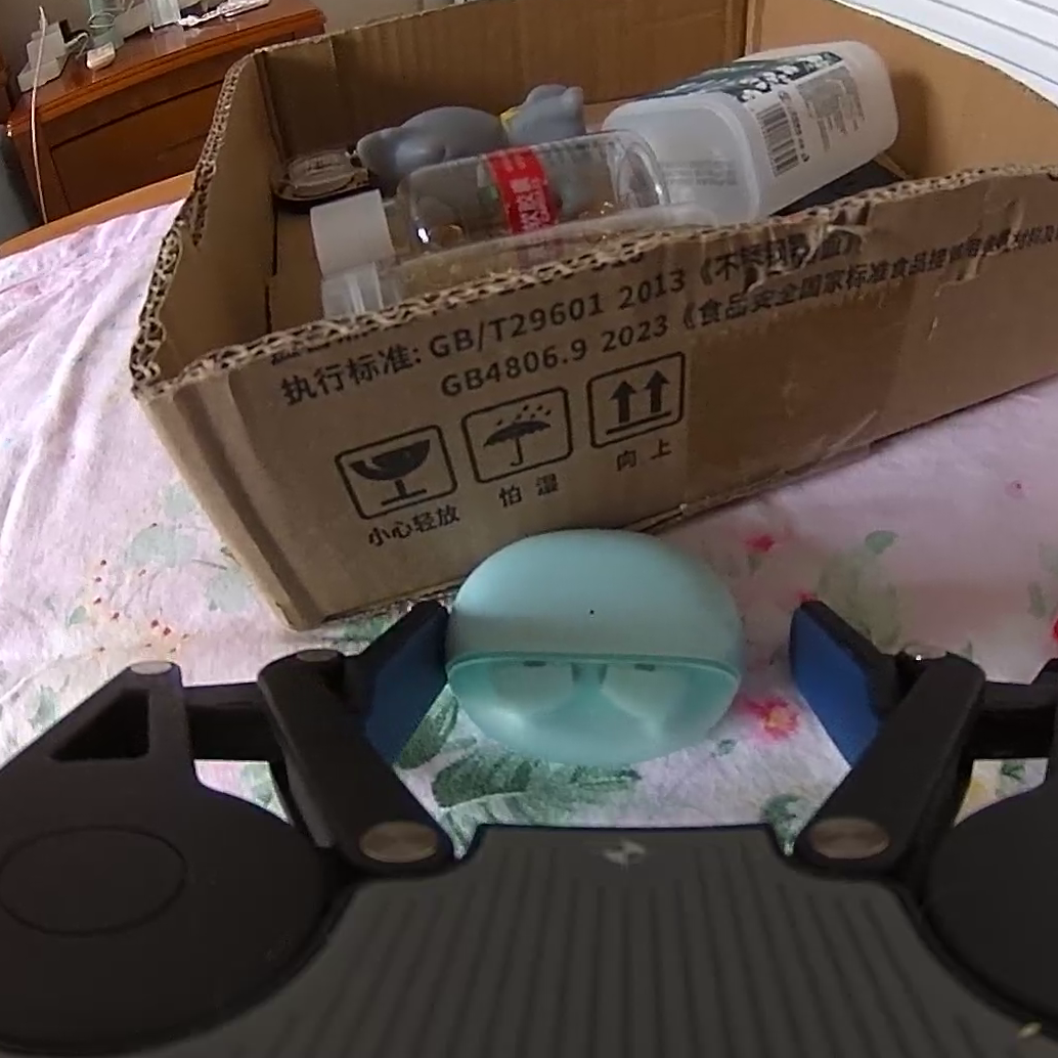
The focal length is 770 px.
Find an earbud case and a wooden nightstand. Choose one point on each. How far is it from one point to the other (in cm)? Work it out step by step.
Earbud case: pixel (593, 651), depth: about 13.1 cm
Wooden nightstand: pixel (161, 88), depth: about 80.9 cm
Offset across the image: about 79.7 cm
Depth offset = 80.9 - 13.1 = 67.8 cm
Straight-line distance = sqrt(offset across the image^2 + depth offset^2) = sqrt(79.7^2 + 67.8^2) = 104.6 cm
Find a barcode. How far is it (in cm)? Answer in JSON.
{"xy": [764, 119], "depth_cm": 20.1}
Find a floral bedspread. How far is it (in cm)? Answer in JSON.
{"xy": [19, 548], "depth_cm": 17.6}
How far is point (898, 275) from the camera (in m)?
0.154
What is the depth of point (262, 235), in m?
0.238
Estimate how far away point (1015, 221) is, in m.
0.158
